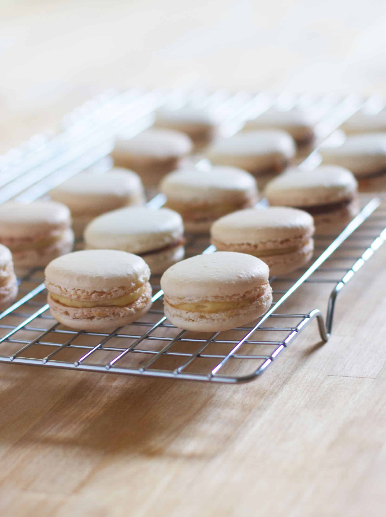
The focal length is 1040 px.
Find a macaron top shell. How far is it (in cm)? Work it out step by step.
Location: (214, 276)
Endpoints: (160, 282), (268, 269)
Apparent size = sqrt((268 - 160)^2 + (282 - 269)^2) = 109 px
Actual size ≈ 4.4 cm
Depth = focal length * actual size / apparent size = 1040 * 4.4 / 109 = 42.0 cm
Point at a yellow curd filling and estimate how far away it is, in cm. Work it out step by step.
Location: (100, 303)
Endpoints: (52, 299), (142, 293)
Apparent size = sqrt((142 - 52)^2 + (299 - 293)^2) = 90 px
Actual size ≈ 3.8 cm
Depth = focal length * actual size / apparent size = 1040 * 3.8 / 90 = 43.9 cm
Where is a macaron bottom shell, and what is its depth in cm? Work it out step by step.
Location: (220, 316)
Endpoints: (169, 320), (270, 305)
Apparent size = sqrt((270 - 169)^2 + (320 - 305)^2) = 102 px
Actual size ≈ 4.2 cm
Depth = focal length * actual size / apparent size = 1040 * 4.2 / 102 = 42.8 cm
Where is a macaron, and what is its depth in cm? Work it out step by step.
Location: (215, 291)
Endpoints: (163, 299), (269, 284)
Apparent size = sqrt((269 - 163)^2 + (299 - 284)^2) = 107 px
Actual size ≈ 4.3 cm
Depth = focal length * actual size / apparent size = 1040 * 4.3 / 107 = 41.8 cm
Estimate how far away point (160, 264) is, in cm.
49.3
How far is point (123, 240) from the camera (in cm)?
48.6
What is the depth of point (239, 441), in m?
0.39
